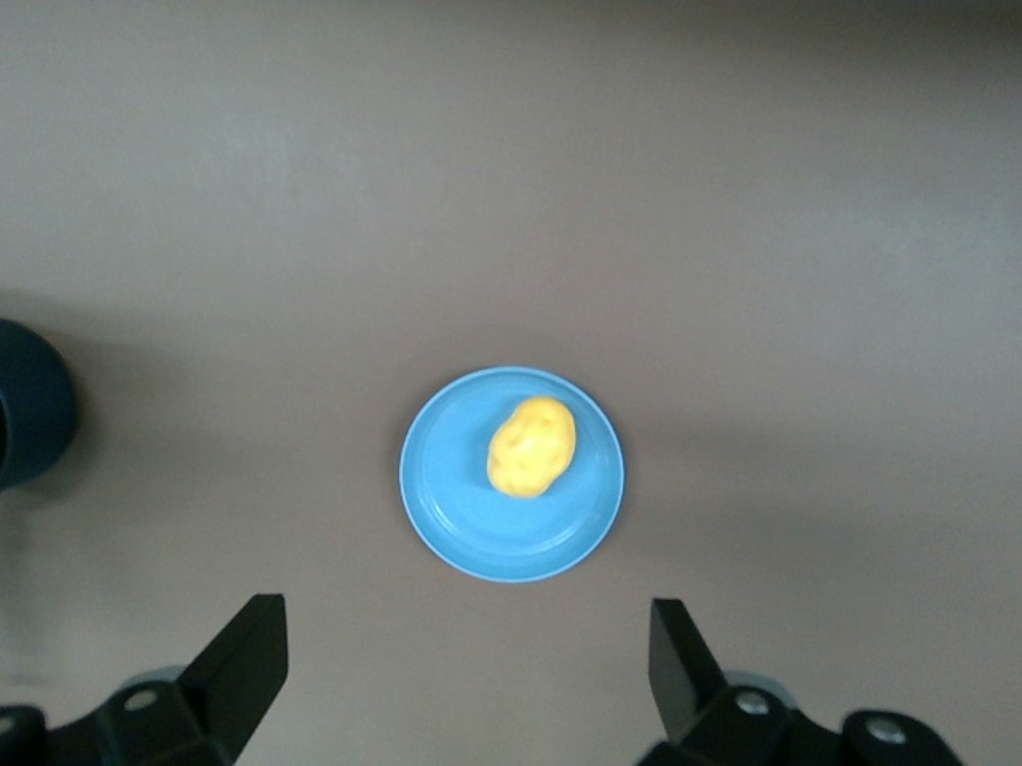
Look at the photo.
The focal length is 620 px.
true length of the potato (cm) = 9
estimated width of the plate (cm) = 20
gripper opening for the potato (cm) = 6
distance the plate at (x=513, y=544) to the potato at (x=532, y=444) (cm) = 11
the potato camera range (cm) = 51
